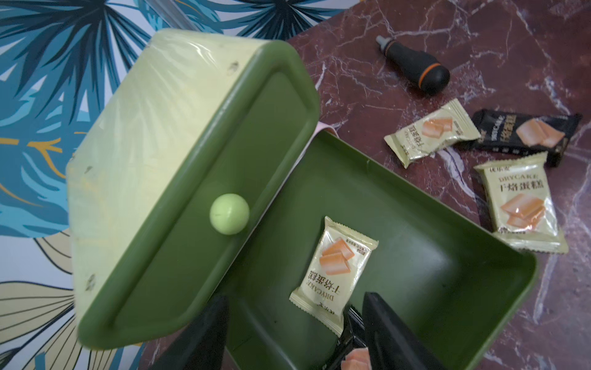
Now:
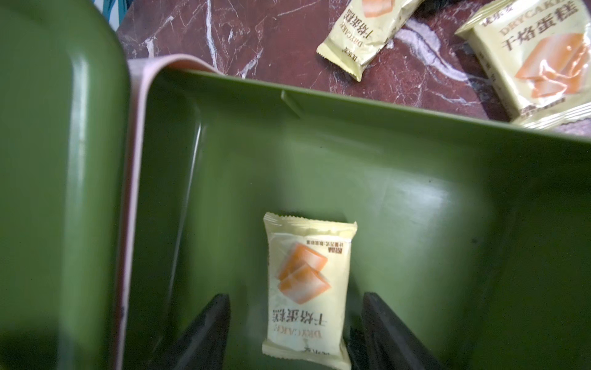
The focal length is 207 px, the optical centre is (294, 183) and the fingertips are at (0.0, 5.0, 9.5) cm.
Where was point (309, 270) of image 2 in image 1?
[341, 256]
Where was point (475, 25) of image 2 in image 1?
[485, 168]
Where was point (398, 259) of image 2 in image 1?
[396, 277]
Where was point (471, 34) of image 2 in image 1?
[482, 172]
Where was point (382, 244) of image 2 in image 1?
[389, 264]
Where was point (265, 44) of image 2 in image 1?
[350, 118]
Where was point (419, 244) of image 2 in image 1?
[411, 274]
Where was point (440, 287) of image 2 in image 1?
[416, 305]
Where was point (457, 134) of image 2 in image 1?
[452, 220]
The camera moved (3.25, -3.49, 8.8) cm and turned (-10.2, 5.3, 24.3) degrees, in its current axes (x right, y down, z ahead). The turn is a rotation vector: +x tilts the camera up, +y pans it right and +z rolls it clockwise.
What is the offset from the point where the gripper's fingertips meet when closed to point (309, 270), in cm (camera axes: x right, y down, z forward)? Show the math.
Same point in image 1: (341, 256)
Lens distortion: small
Corrected for the turn = (341, 256) rotated by (10.2, -5.3, -24.3) degrees = (337, 196)
Parallax in y = 196 − 270 = -74 px
Pixels from centre = 196 − 183 = 13 px
Depth = (focal length × move down − pixels from centre × move ahead) / parallax = (207 × (-3.49) − 13 × 8.8) / (-74) = (-722.43 − 114.4) / (-74) = -836.83 / (-74) = 11.3 cm
Right of the camera ≈ 0.8 cm
Down from the camera ≈ 4.4 cm
Offset = (right, down, depth) − fingertips = (0.8, 4.4, 11.3) − (0.0, 5.0, 9.5) = (0.8, -0.6, 1.8) cm
Between the fingers? no
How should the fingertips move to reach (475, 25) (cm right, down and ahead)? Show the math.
Same point in image 1: (485, 168)
Lens distortion: small
Corrected for the turn = (485, 168) rotated by (10.2, -5.3, -24.3) degrees = (433, 60)
Parallax in x = 433 − 475 = -42 px
Pixels from centre = 433 − 294 = 139 px
Depth = (focal length × move right − pixels from centre × move ahead) / parallax = (207 × 3.25 − 139 × 8.8) / (-42) = (672.75 − 1223.2) / (-42) = -550.45 / (-42) = 13.1 cm
Right of the camera ≈ 11.4 cm
Down from the camera ≈ -9.4 cm
Offset = (right, down, depth) − fingertips = (11.4, -9.4, 13.1) − (0.0, 5.0, 9.5) = (11.4, -14.4, 3.6) cm
Between the fingers? no
